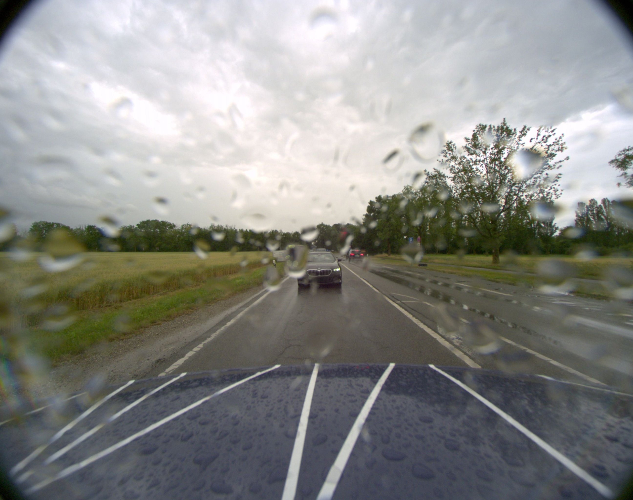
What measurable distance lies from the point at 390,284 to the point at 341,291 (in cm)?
291

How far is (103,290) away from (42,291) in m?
1.39

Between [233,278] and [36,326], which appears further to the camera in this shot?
[233,278]

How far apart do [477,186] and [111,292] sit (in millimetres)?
24034

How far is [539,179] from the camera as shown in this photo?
822 inches

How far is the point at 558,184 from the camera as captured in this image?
60.8 feet

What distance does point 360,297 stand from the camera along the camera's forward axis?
302 inches

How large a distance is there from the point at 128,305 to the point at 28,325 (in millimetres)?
2516

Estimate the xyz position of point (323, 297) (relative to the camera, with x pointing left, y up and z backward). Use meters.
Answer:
(-0.20, -1.56, -7.63)

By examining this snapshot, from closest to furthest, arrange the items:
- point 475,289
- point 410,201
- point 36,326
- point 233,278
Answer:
point 36,326
point 475,289
point 233,278
point 410,201

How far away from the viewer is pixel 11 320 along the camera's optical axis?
17.1 ft

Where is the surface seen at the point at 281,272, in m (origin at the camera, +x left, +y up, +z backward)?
(2.52, -1.35, -15.32)

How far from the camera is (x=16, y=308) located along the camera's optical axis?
210 inches

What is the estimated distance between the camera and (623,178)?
1013cm

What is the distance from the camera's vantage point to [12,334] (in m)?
5.23

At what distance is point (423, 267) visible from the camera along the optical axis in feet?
68.6

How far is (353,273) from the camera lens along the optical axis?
1531 cm

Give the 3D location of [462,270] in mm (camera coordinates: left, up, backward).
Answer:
(-11830, -1492, -18159)

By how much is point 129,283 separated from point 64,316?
7.22 ft

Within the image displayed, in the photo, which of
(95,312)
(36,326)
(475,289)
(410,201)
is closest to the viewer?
(36,326)

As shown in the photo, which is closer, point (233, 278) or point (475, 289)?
point (475, 289)

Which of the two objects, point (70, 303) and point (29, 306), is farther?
point (70, 303)

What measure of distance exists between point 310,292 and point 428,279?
24.8 feet
